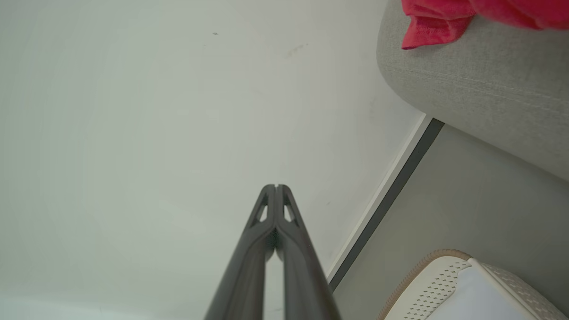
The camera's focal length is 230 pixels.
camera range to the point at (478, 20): 19.4 centimeters
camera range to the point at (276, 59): 50.3 centimeters
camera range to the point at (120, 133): 53.2 centimeters
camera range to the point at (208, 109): 53.2 centimeters
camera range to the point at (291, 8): 46.6 centimeters
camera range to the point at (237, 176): 61.2 centimeters
